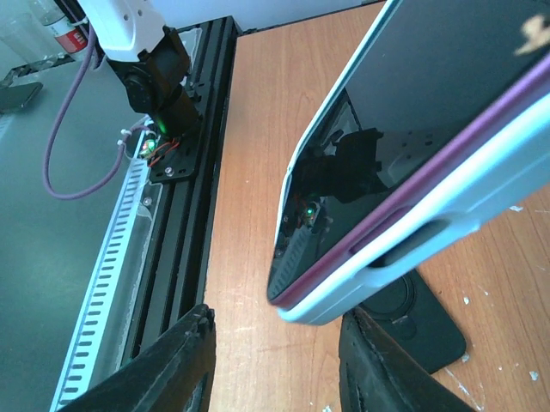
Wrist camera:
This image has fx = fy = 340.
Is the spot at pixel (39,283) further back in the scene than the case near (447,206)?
yes
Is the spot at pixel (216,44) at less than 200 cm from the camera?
yes
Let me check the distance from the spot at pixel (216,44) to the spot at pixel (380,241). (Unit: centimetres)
It's about 65.6 cm.
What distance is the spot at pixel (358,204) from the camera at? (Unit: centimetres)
Close to 7.0 cm.
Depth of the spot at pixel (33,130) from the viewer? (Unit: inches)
Around 25.3 in.
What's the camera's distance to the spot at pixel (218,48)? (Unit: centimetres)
61.8 cm, roughly.
